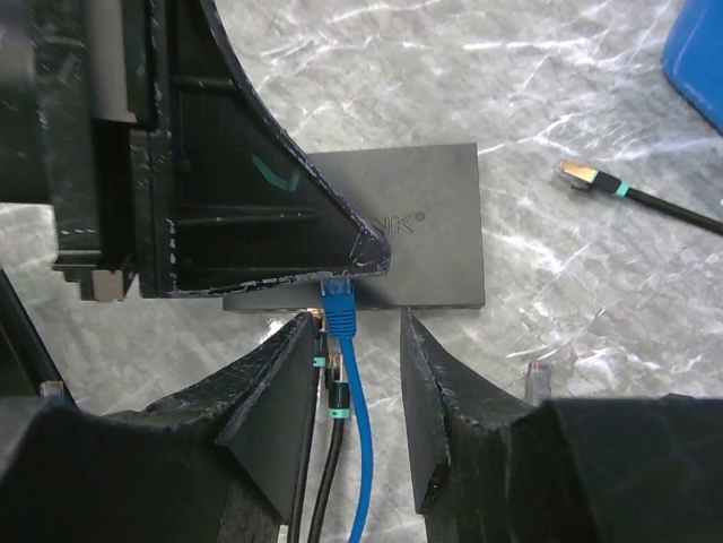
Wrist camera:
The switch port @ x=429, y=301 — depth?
about 258 millimeters
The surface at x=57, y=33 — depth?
about 97 millimeters
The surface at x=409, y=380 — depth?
about 117 millimeters
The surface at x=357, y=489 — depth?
about 268 millimeters
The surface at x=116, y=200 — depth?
about 119 millimeters
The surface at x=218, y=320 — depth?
about 299 millimeters
